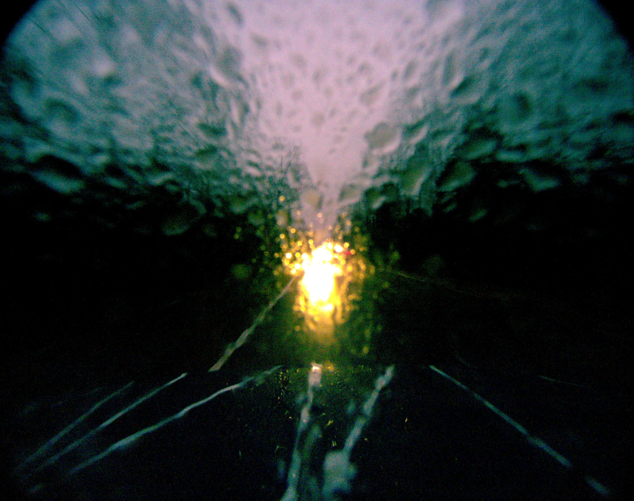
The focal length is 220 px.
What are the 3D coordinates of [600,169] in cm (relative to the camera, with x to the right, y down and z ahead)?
(2610, -769, 2058)

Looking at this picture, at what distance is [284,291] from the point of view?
945 cm

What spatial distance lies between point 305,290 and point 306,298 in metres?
1.74

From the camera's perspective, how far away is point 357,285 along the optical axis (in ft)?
34.0

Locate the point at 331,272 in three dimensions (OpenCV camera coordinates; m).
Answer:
(0.99, 1.46, 16.73)

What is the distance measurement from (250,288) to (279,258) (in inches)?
1589

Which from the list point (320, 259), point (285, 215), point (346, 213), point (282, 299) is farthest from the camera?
point (346, 213)

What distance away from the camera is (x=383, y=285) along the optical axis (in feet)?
34.1

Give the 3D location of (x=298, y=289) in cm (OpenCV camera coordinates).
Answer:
(-87, 162, 983)

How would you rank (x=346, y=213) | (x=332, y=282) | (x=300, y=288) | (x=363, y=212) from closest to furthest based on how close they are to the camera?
(x=300, y=288)
(x=332, y=282)
(x=346, y=213)
(x=363, y=212)

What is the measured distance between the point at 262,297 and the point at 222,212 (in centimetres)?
1737

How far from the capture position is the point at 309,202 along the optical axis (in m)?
42.7

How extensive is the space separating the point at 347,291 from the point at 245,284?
254 inches

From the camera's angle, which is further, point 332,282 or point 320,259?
point 320,259

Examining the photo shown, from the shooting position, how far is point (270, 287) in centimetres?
1109

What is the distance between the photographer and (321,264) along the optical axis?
27753 mm

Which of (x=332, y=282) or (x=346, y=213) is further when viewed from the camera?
(x=346, y=213)

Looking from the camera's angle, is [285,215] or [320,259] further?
[285,215]

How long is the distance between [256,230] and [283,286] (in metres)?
24.8

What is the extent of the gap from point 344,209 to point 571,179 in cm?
4436

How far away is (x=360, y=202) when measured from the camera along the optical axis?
195 feet

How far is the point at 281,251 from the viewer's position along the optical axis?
6642 centimetres

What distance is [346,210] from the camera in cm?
5431
